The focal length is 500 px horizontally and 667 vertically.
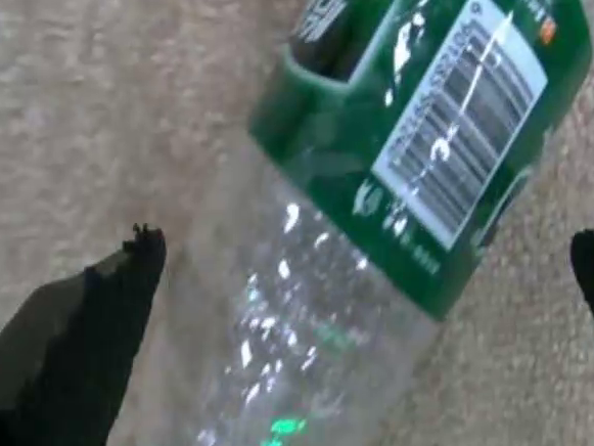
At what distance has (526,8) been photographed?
0.314 ft

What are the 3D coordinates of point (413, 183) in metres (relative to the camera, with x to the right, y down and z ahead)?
(0.024, -0.006, 0.099)

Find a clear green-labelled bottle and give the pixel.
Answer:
[380, 155]

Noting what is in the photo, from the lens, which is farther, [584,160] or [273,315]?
[584,160]

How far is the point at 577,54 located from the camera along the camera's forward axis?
3.95 inches

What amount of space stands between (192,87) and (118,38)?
23mm

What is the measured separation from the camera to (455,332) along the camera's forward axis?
148mm

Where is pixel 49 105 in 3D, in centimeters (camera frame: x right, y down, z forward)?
(-7.0, -2.5, 14.7)

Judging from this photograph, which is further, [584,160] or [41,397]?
[584,160]

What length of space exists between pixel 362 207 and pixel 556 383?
91 millimetres

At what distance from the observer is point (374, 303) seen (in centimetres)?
10.6

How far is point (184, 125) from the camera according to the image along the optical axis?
147mm

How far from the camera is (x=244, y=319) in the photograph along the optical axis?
11.5cm

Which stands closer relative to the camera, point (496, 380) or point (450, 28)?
point (450, 28)

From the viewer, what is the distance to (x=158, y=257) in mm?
132

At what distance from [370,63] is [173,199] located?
0.235ft

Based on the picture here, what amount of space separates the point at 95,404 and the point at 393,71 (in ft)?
0.245

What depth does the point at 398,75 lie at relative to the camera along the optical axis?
9.9cm
